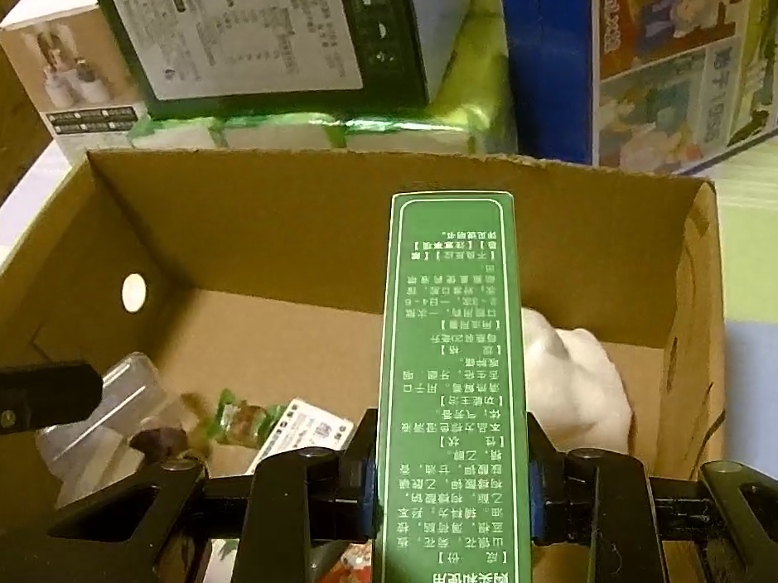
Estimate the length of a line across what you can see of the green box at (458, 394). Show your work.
Actual size ≈ 2.7 cm
Opposite edges: (379, 394), (524, 394)
Size in the image = 524 - 379 = 145 px
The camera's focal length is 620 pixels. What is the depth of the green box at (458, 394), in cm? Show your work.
Distance from the camera = focal length · actual size / size in the image = 620 · 2.7 / 145 = 11.5 cm
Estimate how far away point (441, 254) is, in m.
0.132
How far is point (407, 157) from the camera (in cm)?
26.7
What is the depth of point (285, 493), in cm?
8.2
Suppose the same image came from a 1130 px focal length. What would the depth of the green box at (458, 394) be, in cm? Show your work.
Distance from the camera = focal length · actual size / size in the image = 1130 · 2.7 / 145 = 21.0 cm
